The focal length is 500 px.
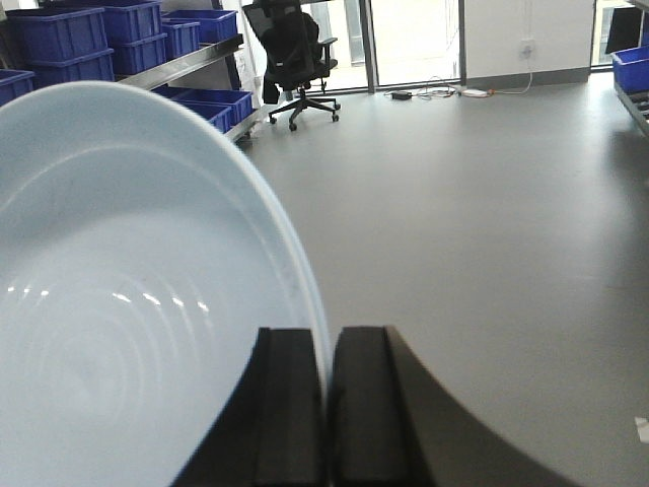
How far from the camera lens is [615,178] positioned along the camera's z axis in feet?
7.789

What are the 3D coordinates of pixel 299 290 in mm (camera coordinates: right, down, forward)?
(-7, 18, 138)

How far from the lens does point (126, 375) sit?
16.7 cm

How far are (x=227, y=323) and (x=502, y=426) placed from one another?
1.279 m

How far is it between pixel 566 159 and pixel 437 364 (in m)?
1.675

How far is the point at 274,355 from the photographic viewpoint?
10.0 centimetres

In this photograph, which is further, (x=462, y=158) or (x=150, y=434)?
(x=462, y=158)

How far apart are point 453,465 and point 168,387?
119 millimetres

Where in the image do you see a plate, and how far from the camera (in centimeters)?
(122, 304), 17.3 centimeters

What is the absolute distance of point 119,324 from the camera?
172 mm

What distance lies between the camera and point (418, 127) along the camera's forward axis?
3.586m

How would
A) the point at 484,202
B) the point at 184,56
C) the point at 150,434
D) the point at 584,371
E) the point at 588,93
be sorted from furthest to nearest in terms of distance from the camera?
1. the point at 588,93
2. the point at 184,56
3. the point at 484,202
4. the point at 584,371
5. the point at 150,434

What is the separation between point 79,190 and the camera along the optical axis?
18.6 cm

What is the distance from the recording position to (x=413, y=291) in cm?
181.8

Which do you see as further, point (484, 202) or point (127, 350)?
point (484, 202)

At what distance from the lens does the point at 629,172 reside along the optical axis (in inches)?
94.21

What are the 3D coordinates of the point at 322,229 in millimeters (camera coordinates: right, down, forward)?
(-4, 14, 2376)

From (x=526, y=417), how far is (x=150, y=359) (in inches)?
51.74
